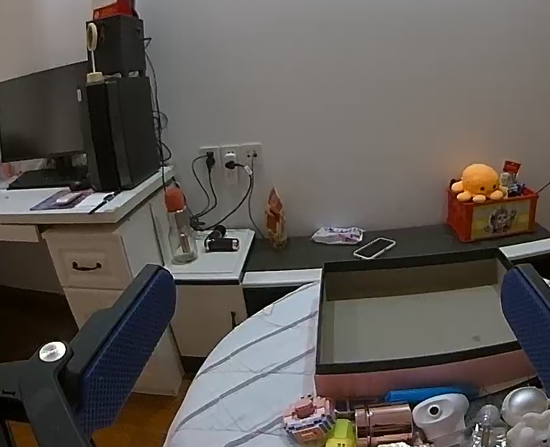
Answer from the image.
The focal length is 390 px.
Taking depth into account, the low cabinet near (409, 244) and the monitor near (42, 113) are 1.51 m apart.
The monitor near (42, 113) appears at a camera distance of 1.33 m.
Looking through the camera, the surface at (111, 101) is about 1.13 m away.
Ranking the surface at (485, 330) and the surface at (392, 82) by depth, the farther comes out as the surface at (392, 82).
